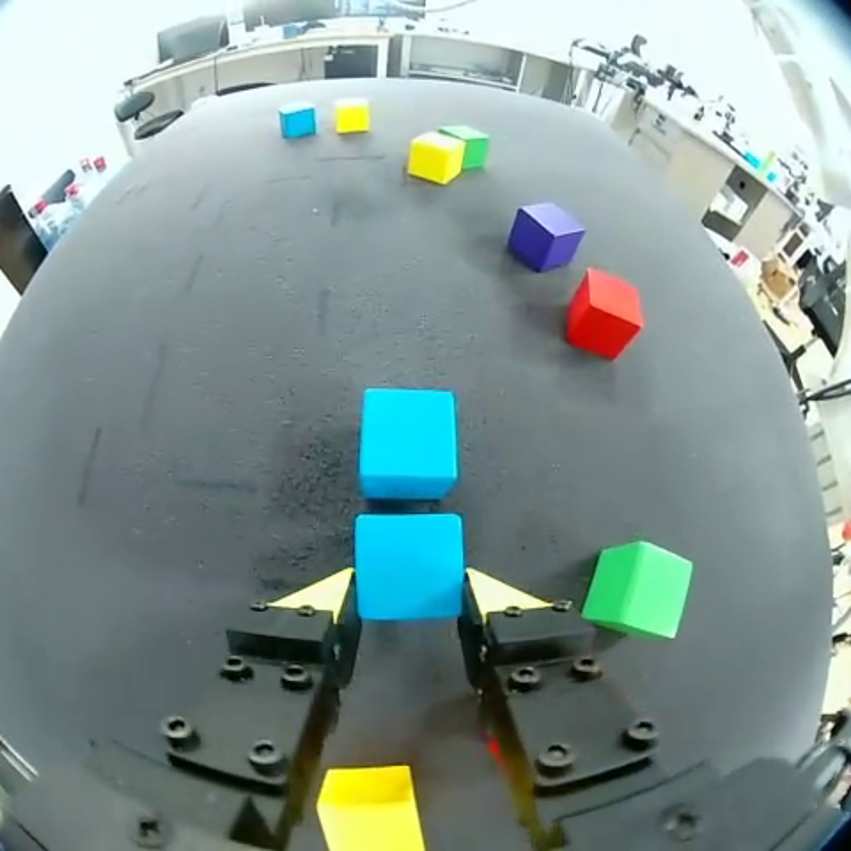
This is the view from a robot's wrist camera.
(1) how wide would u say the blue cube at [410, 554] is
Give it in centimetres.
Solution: Looks like 3.0 cm.
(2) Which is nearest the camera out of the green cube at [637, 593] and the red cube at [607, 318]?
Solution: That would be the green cube.
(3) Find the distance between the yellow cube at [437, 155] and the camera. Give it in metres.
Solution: About 0.212 m from the camera.
